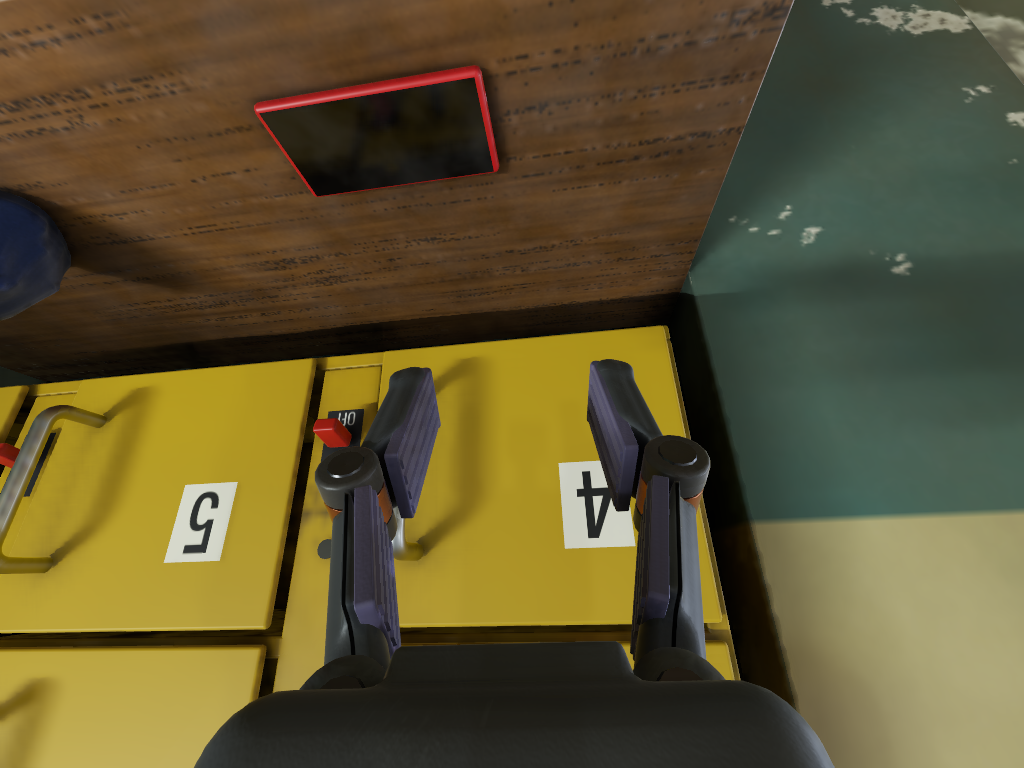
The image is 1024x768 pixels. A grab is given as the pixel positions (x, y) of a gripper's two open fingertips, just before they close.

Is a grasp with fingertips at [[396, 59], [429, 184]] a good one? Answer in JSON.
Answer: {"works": true}

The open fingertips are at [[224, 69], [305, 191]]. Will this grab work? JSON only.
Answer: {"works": false, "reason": "slips"}

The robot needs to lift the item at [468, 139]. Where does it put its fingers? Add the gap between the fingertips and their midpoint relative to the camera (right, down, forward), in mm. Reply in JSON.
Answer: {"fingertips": [[354, 61], [410, 189]], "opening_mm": 90, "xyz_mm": [-84, -167, 280]}

